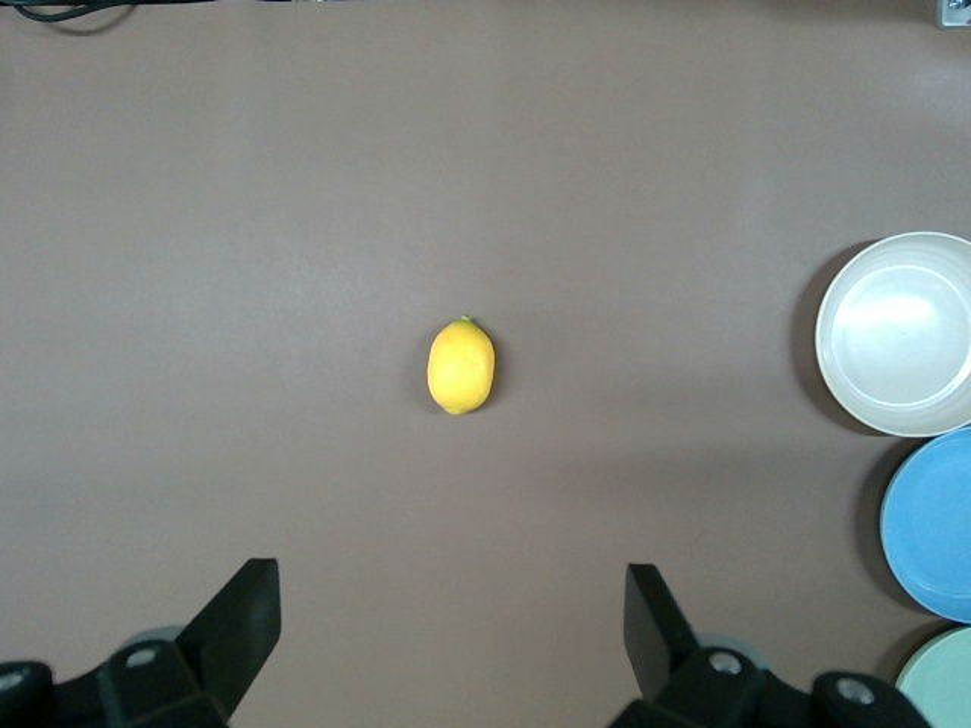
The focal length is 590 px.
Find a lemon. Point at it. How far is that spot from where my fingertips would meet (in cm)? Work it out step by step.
Where the fingertips would meet: pixel (453, 592), depth ≈ 16.4 cm
Lemon: pixel (463, 355), depth ≈ 53.6 cm
Ahead = object depth - fingertip depth = 53.6 - 16.4 = 37.2 cm
Right of the fingertips ≈ -1.4 cm
Down from the fingertips ≈ -7.6 cm
Distance = √(ahead² + right² + down²) = √(37.2² + (-1.4)² + (-7.6)²) = 38.0 cm
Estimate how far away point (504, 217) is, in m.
0.586
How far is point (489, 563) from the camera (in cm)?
60.1
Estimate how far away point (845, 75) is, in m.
0.575
